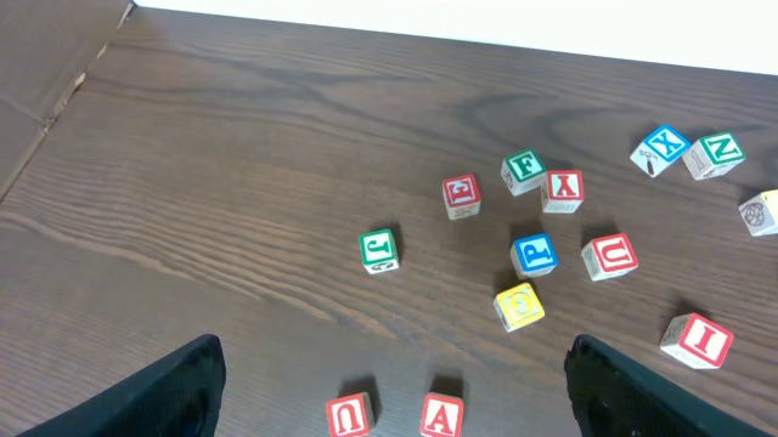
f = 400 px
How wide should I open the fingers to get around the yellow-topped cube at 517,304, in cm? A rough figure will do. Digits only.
3
